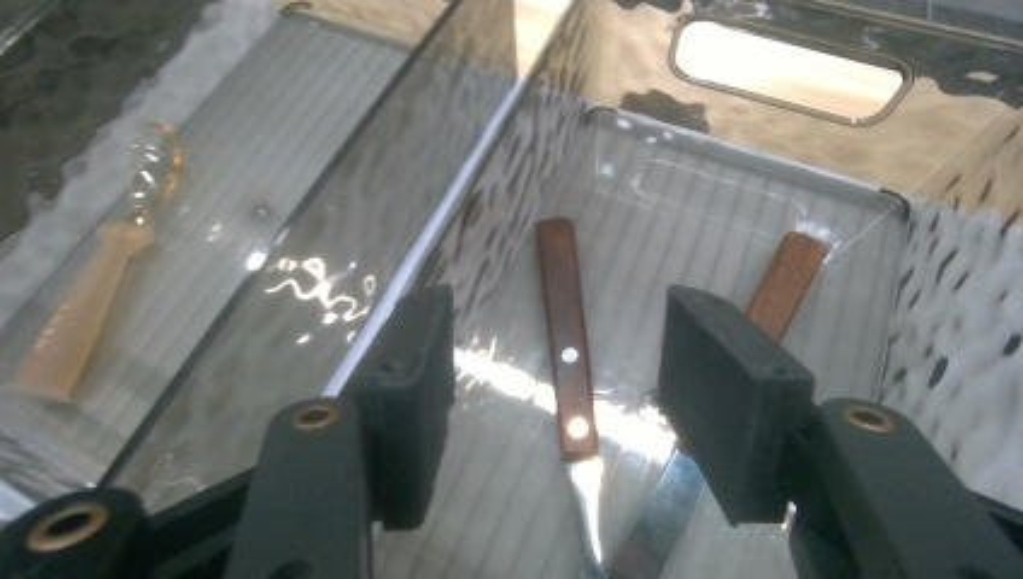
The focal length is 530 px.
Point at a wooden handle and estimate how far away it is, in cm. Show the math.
Location: (556, 235)
Endpoints: (554, 220), (581, 458)
Size in pixels = √((581 - 554)² + (458 - 220)²) = 240 px
Physical size ≈ 9.3 cm
Distance from the camera = focal length × physical size / size in pixels = 530 × 9.3 / 240 = 20.5 cm
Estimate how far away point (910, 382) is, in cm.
17.4
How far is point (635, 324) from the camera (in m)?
0.211
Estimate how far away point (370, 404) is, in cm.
7.3
